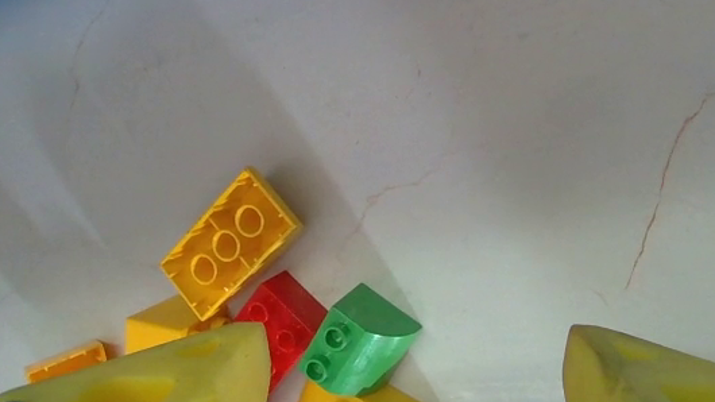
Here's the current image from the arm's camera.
Q: If the gripper drifted off the small green brick at [359, 339] and ended up over the long yellow brick at [231, 228], which way did it drift, right or left?
A: left
Q: If a detector's box slid from the small green brick at [359, 339] onto the long yellow brick at [231, 228] by mistake, did it slide left or right?
A: left
